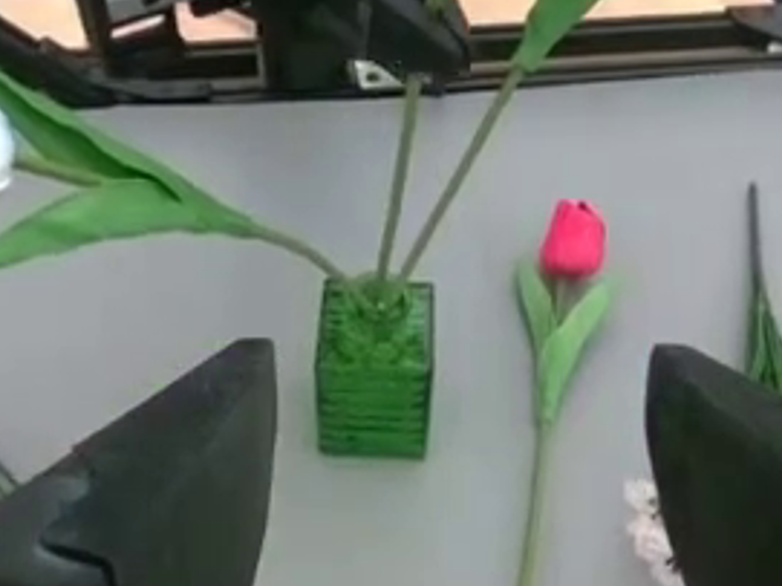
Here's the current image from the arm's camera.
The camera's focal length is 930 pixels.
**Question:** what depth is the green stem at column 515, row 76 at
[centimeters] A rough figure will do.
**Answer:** 34 centimeters

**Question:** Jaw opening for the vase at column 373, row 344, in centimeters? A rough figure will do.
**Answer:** 5 centimeters

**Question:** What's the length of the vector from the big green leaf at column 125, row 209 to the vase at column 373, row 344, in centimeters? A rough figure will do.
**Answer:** 17 centimeters

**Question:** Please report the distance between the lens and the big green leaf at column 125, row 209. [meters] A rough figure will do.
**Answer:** 0.26 meters

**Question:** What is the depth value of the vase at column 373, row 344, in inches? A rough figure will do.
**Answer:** 16 inches

